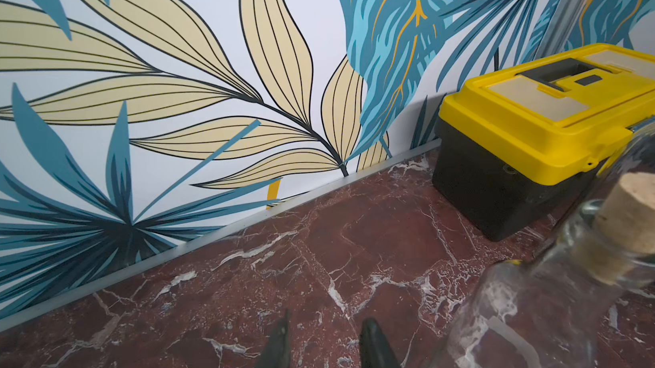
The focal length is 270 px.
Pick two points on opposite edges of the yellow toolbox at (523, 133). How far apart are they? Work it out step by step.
Physical size ≈ 36.7 cm
Opposite edges: (447, 198), (625, 49)
Size in the image = sqrt((625 - 447)^2 + (198 - 49)^2) = 232 px
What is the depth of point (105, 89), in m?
0.283
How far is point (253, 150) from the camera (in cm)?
40.9
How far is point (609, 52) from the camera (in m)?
0.442
